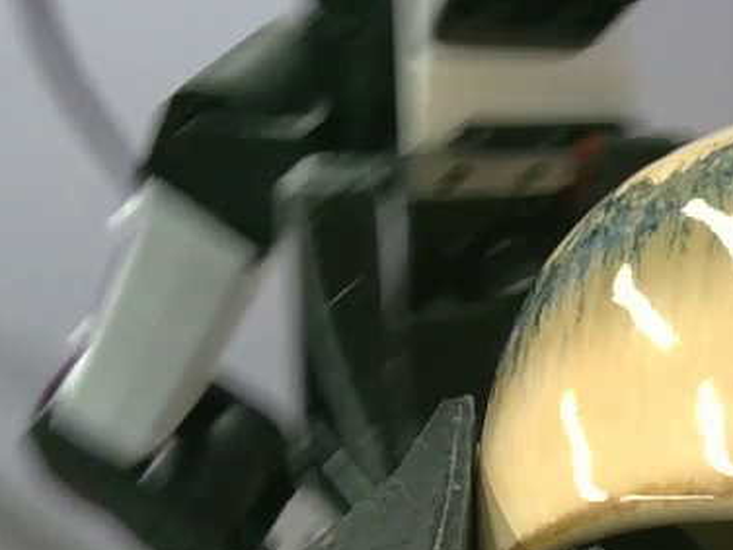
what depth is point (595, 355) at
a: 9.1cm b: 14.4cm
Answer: a
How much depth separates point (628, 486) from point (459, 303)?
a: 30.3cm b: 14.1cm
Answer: b
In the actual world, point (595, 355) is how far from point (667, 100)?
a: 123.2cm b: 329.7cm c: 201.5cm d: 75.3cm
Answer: d
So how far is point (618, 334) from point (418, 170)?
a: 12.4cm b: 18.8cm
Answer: a
